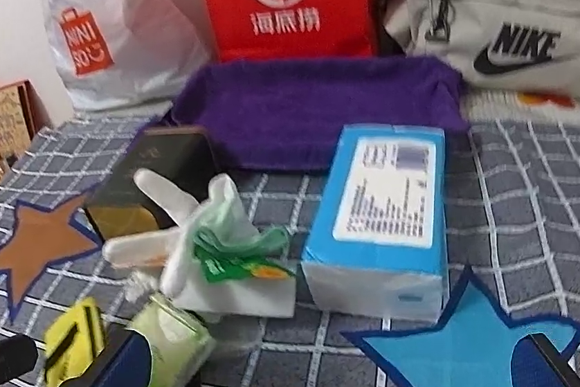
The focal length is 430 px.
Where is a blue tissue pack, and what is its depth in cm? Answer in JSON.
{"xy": [375, 252], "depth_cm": 26.3}
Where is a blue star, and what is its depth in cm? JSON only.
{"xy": [452, 370], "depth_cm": 25.1}
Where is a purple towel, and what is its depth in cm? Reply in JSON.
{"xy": [271, 114], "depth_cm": 51.2}
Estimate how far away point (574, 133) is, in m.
0.44
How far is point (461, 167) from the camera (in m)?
0.41
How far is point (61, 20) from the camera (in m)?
0.47
